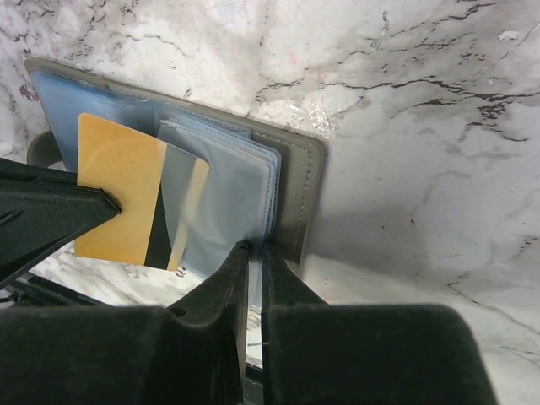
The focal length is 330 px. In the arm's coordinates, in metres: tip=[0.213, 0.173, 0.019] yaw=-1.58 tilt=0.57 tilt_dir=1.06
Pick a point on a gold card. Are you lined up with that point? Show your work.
Gold card: at (156, 181)
Spot straight below the gripper: (261, 245)
Offset right in the picture ≈ -0.050 m
Offset up in the picture ≈ 0.025 m
Picture right, in the arm's axes = (cos(yaw), sin(yaw)) = (cos(-1.58), sin(-1.58)) = (-0.009, -1.000)
Picture up, in the arm's axes = (-sin(yaw), cos(yaw)) = (1.000, -0.009)
Move = offset right × picture right + offset up × picture up = -0.050 × (-0.009, -1.000) + 0.025 × (1.000, -0.009) = (0.025, 0.050) m
Goal = tip + move = (0.213, 0.173) + (0.025, 0.050) = (0.238, 0.223) m
Length of the move = √(0.025² + 0.050²) = 0.056 m
Lined up (within 0.02 m)? 0.056 ≥ 0.02, so no
